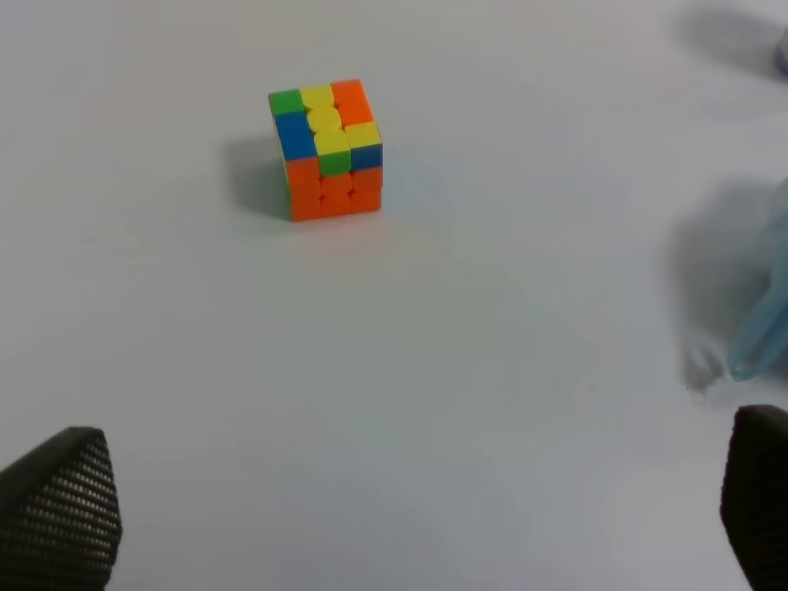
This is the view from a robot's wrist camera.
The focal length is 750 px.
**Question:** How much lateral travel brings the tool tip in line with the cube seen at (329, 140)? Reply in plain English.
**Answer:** Seen from the wrist camera, the cube seen at (329, 140) is offset from the fingertips by 3.8 cm left.

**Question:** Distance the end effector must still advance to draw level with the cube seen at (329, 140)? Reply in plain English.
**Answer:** Along the gripper's pointing direction, the cube seen at (329, 140) lies ahead of the fingertips by 32.1 cm.

